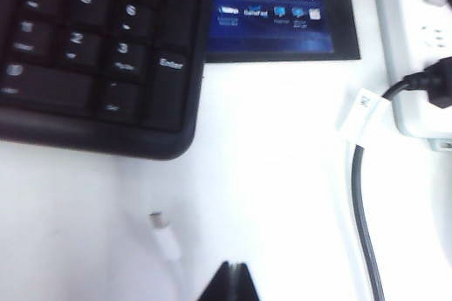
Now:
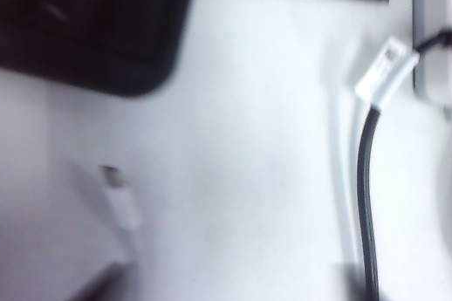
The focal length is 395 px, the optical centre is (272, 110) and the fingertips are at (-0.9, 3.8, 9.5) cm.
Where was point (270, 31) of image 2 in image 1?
[265, 95]
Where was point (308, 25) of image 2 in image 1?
[296, 86]
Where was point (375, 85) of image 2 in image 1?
[356, 128]
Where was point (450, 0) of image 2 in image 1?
[410, 51]
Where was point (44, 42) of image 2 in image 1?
[105, 128]
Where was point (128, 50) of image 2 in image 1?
[162, 126]
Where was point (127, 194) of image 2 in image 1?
[169, 233]
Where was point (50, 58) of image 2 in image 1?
[109, 138]
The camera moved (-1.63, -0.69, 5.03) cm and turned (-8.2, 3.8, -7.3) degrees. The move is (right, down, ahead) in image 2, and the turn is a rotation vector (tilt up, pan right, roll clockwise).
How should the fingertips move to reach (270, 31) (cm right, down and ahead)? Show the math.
Same point in image 1: (265, 95)
Lens distortion: small
Without the rotation = (265, 95) rotated by (8.2, -3.8, 7.3) degrees = (244, 35)
Disparity in x = 244 - 270 = -26 px
Pixels from centre = 244 - 272 = -28 px
Depth = (focal length * move right - pixels from centre * move ahead) / disparity = (395 * (-1.63) - (-28) * 5.03) / (-26) = (-643.85 - (-140.84)) / (-26) = -503.01 / (-26) = 19.3 cm
Right of the camera = (x - centre x) * depth / focal length = (270 - 272) * 19.3 / 395 = -0.1 cm
Down from the camera = (y - centre y) * depth / focal length = (31 - 110) * 19.3 / 395 = -3.9 cm
From the fingertips = (right, down, depth) - fingertips = (-0.1, -3.9, 19.3) - (-0.9, 3.8, 9.5) = (0.8, -7.7, 9.8) cm
Would the fingertips close on that exact spot? no
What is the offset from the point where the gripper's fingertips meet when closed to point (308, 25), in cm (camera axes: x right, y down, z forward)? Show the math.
Same point in image 1: (296, 86)
Lens distortion: small
Without the rotation = (296, 86) rotated by (8.2, -3.8, 7.3) degrees = (277, 30)
Disparity in x = 277 - 308 = -31 px
Pixels from centre = 277 - 272 = 5 px
Depth = (focal length * move right - pixels from centre * move ahead) / disparity = (395 * (-1.63) - 5 * 5.03) / (-31) = (-643.85 - 25.15) / (-31) = -669 / (-31) = 21.6 cm
Right of the camera = (x - centre x) * depth / focal length = (308 - 272) * 21.6 / 395 = 2.0 cm
Down from the camera = (y - centre y) * depth / focal length = (25 - 110) * 21.6 / 395 = -4.6 cm
From the fingertips = (right, down, depth) - fingertips = (2.0, -4.6, 21.6) - (-0.9, 3.8, 9.5) = (2.9, -8.4, 12.1) cm
Would the fingertips close on that exact spot? no
